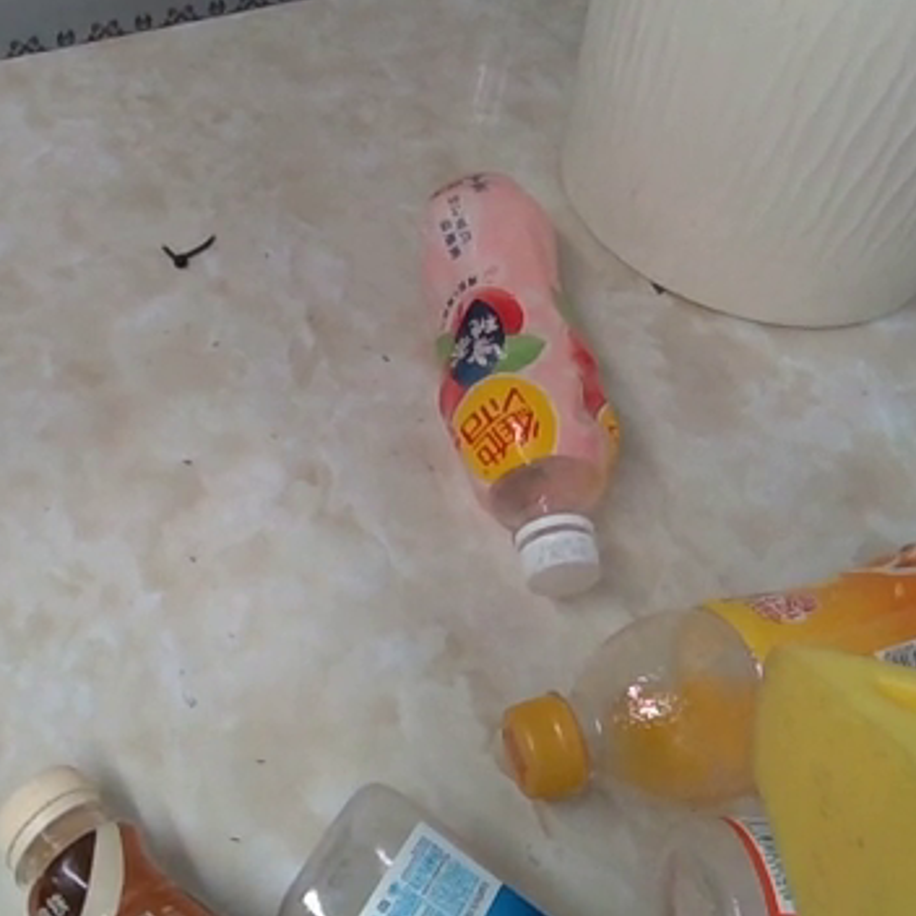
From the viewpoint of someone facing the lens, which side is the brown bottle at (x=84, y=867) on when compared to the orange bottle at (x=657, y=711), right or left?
right
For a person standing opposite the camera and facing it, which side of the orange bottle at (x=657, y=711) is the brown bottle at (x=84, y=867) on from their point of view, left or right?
right
